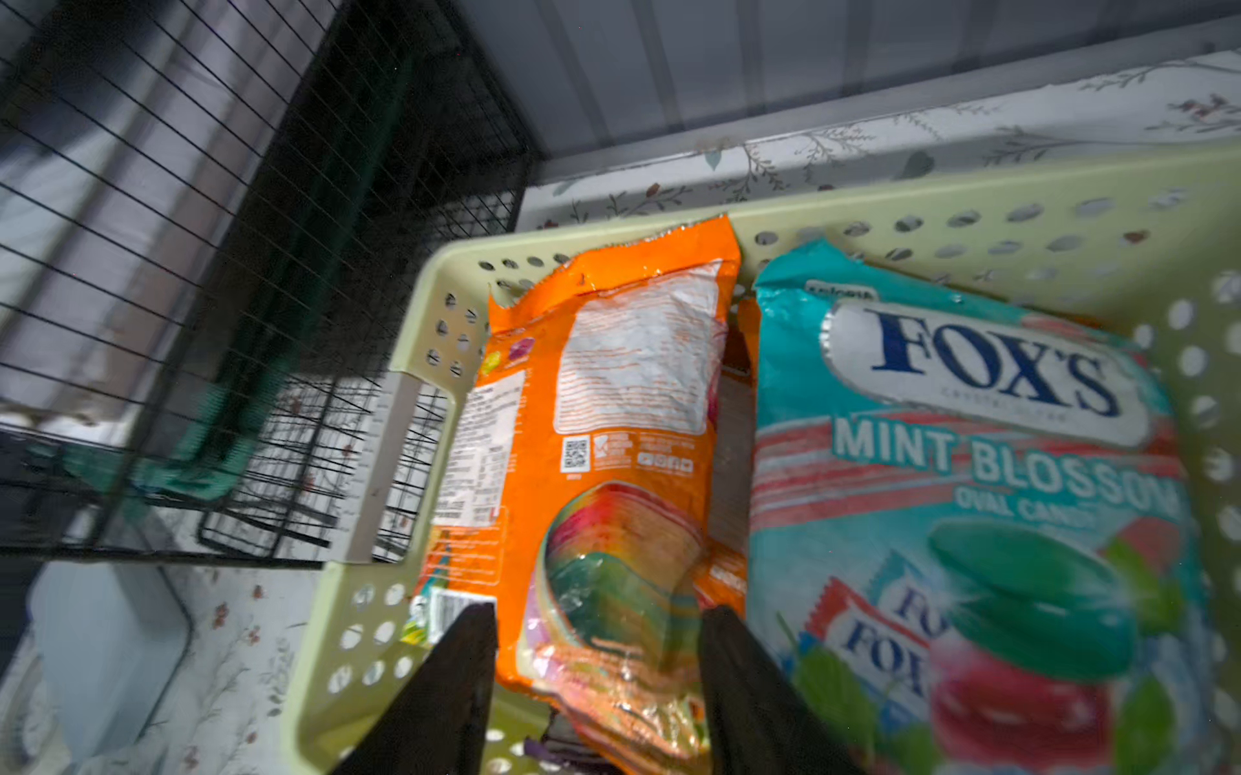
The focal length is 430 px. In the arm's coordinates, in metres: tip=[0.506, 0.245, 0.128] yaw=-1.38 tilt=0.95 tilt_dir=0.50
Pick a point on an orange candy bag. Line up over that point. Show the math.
Orange candy bag: at (571, 507)
Spot straight below the gripper: (646, 620)
Gap right in the image ≈ -0.023 m
Gap up in the image ≈ 0.030 m
Image right, in the arm's axes = (cos(yaw), sin(yaw)) = (cos(-1.38), sin(-1.38)) = (0.190, -0.982)
Image up, in the arm's axes = (-sin(yaw), cos(yaw)) = (0.982, 0.190)
Move = gap right * image right + gap up * image up = -0.023 * (0.190, -0.982) + 0.030 * (0.982, 0.190) = (0.025, 0.028) m
Target = tip + move = (0.506, 0.245) + (0.025, 0.028) = (0.531, 0.273) m
Length of the move = sqrt(0.025^2 + 0.028^2) = 0.038 m
Lined up before moving (within 0.02 m)? 0.038 >= 0.02, so no
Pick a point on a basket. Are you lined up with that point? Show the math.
Basket: at (1109, 240)
Spot straight below the gripper: (646, 620)
Gap right in the image ≈ 0.149 m
Gap up in the image ≈ 0.107 m
Image right, in the arm's axes = (cos(yaw), sin(yaw)) = (cos(-1.38), sin(-1.38)) = (0.190, -0.982)
Image up, in the arm's axes = (-sin(yaw), cos(yaw)) = (0.982, 0.190)
Move = gap right * image right + gap up * image up = 0.149 * (0.190, -0.982) + 0.107 * (0.982, 0.190) = (0.133, -0.126) m
Target = tip + move = (0.506, 0.245) + (0.133, -0.126) = (0.639, 0.119) m
Length of the move = sqrt(0.133^2 + (-0.126)^2) = 0.183 m
Lined up (within 0.02 m)? 0.183 >= 0.02, so no
